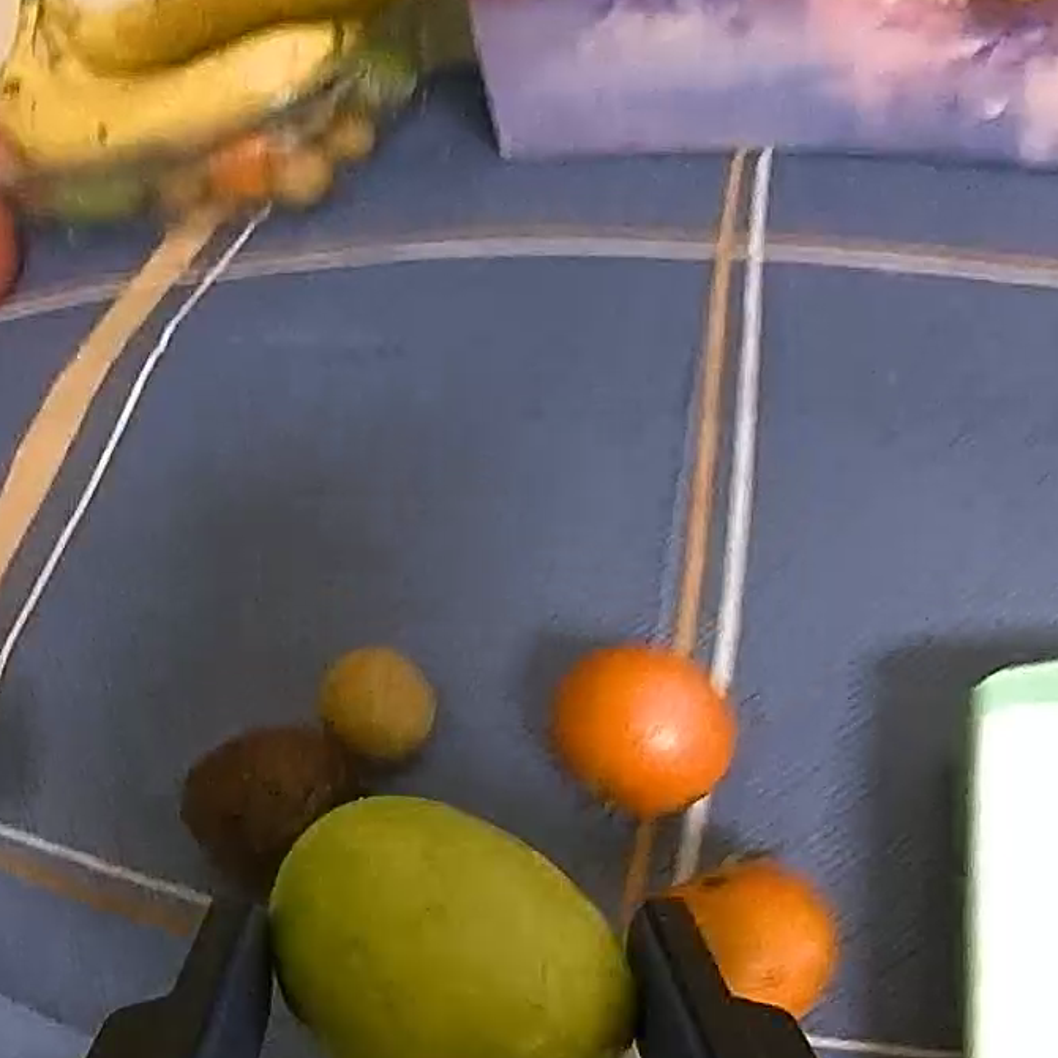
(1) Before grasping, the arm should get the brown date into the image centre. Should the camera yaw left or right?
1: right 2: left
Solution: 2: left
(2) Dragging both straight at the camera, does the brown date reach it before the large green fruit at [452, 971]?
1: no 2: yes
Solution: 1: no
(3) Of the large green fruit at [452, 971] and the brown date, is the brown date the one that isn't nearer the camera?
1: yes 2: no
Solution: 1: yes
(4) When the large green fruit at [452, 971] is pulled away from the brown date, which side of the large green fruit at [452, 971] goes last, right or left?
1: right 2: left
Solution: 2: left
